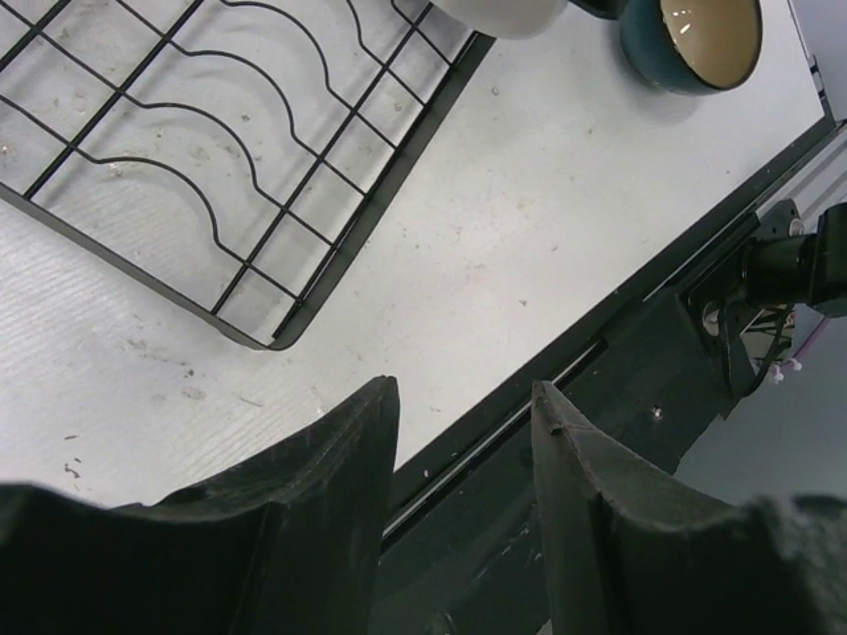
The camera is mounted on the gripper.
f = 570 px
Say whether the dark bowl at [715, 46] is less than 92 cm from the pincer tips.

Yes

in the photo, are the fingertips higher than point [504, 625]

Yes

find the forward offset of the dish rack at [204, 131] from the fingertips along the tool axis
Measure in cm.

19.0 cm

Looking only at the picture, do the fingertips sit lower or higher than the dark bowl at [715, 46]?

Lower

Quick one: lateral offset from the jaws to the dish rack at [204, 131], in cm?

Left by 14.7 cm

